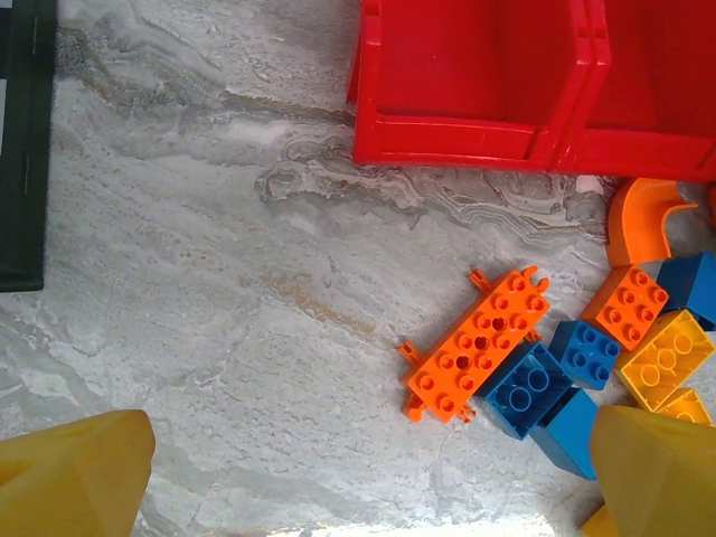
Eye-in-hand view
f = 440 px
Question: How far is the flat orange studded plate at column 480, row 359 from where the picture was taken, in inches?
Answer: 9.6 in

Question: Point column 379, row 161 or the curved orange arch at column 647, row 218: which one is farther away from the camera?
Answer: The curved orange arch at column 647, row 218

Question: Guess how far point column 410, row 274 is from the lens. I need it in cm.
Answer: 27.1 cm

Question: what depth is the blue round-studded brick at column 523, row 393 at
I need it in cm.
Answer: 24.8 cm

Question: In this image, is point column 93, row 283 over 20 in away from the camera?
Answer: No

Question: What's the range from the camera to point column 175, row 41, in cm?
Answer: 27.3 cm

